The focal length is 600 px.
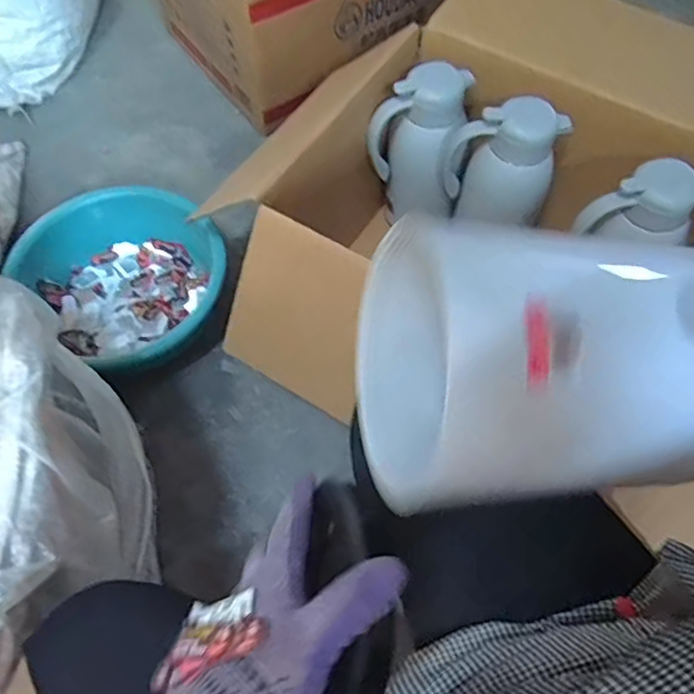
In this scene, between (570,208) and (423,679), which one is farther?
(570,208)

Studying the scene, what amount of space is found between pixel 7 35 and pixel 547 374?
1.433 metres

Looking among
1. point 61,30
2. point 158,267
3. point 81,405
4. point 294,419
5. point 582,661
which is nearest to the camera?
point 582,661

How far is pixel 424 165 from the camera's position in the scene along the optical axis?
96.3 centimetres

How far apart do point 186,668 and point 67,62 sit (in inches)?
55.82

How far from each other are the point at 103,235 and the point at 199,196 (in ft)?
0.781

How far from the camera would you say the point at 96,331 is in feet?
3.304

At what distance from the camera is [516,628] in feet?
1.393

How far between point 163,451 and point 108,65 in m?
1.024

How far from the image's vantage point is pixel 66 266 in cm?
104.7

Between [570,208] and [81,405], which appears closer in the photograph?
[81,405]

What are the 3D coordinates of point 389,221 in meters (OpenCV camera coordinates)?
(0.080, -0.237, 1.128)

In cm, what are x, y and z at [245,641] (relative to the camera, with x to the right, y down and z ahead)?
(-4.8, 14.0, 28.4)

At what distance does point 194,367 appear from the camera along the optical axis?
38.42 inches

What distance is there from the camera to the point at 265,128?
4.098 feet

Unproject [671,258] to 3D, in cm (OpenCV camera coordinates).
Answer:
(17.0, -4.6, 31.2)

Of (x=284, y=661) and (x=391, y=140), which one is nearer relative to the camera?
(x=284, y=661)

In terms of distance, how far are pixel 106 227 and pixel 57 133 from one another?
413mm

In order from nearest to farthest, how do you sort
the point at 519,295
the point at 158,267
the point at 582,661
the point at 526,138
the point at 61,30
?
the point at 519,295 → the point at 582,661 → the point at 526,138 → the point at 158,267 → the point at 61,30

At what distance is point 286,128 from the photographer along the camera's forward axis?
0.995 meters

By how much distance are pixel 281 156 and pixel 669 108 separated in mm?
671

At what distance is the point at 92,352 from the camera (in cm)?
97.5

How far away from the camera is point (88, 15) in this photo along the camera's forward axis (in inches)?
53.79
